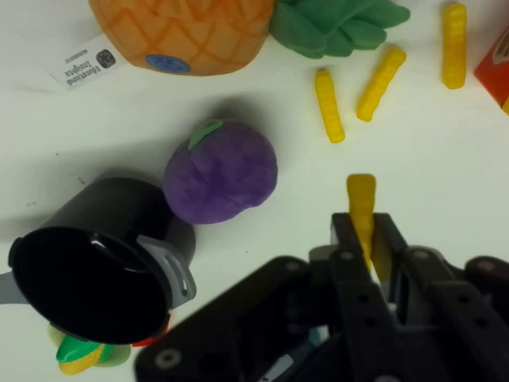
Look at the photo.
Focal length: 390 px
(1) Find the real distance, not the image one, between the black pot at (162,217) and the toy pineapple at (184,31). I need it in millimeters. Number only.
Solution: 153
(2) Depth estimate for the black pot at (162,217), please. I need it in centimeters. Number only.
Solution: 30.0
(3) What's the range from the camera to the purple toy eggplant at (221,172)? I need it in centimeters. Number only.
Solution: 25.5
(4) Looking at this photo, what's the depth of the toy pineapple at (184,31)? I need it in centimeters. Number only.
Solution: 19.2
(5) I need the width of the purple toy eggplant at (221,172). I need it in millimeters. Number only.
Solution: 82
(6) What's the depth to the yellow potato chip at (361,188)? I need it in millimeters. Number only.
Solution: 173
